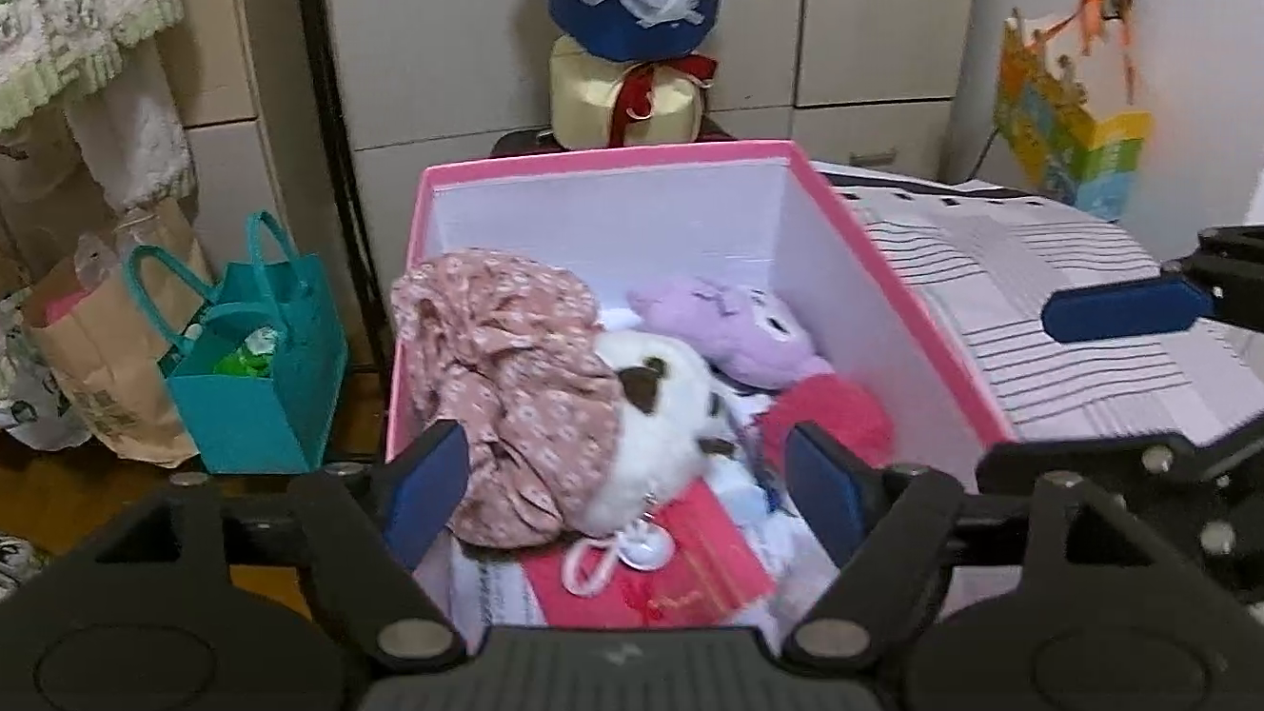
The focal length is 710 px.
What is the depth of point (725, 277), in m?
0.434
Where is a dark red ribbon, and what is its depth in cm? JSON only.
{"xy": [636, 99], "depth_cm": 83.2}
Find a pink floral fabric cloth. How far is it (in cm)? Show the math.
Position in the image: (498, 335)
Edge pixels: (474, 250), (556, 536)
Apparent size = sqrt((556 - 474)**2 + (536 - 250)**2) = 298 px
Real size ~ 11.2 cm
Distance from the camera = focal length * real size / apparent size = 710 * 11.2 / 298 = 26.7 cm
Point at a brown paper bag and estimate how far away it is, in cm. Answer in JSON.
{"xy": [101, 352], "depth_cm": 79.4}
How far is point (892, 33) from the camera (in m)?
1.097
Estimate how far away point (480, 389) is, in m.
0.246
